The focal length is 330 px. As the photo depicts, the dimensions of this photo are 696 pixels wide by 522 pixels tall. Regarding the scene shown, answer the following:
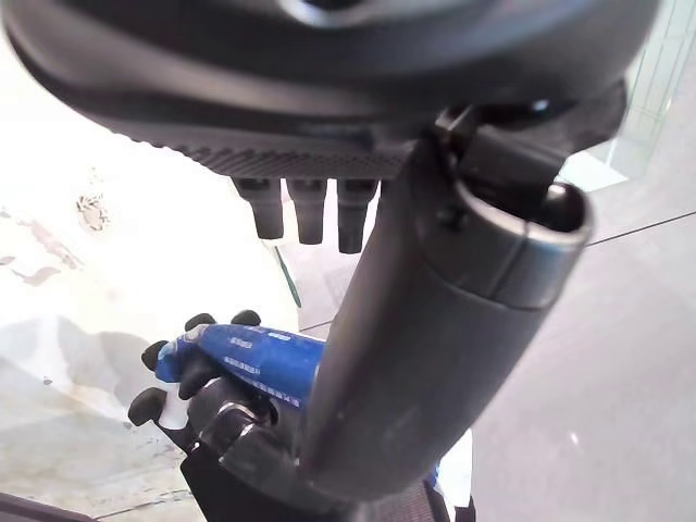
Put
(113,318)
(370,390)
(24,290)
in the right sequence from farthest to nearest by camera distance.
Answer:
1. (113,318)
2. (24,290)
3. (370,390)

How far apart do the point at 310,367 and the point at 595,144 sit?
107 mm

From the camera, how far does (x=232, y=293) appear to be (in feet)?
1.827

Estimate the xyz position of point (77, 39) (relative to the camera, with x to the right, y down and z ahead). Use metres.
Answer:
(-0.039, -0.034, 0.047)

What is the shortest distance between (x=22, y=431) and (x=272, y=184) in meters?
0.201

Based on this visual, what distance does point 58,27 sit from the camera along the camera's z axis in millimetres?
46

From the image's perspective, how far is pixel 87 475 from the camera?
0.229m

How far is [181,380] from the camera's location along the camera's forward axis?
17.7 cm

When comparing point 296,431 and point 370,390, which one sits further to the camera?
point 296,431

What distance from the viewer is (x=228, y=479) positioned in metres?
0.142

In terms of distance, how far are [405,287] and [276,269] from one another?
0.719 m

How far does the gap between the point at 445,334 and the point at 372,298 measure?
1.6 centimetres

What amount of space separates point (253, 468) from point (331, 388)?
0.069 m

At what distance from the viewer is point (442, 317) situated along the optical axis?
6.1 centimetres

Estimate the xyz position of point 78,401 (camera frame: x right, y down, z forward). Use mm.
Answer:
(-160, 77, 195)

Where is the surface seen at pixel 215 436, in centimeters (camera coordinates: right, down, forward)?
(-5.5, 6.8, 13.6)

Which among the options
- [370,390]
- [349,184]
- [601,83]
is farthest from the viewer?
[349,184]

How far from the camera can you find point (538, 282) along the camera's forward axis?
0.184 ft

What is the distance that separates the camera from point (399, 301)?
0.063 m

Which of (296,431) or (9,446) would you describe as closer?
(296,431)

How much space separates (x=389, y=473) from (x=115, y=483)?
0.858ft

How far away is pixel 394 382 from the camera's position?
75mm

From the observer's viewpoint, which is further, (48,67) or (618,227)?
(618,227)
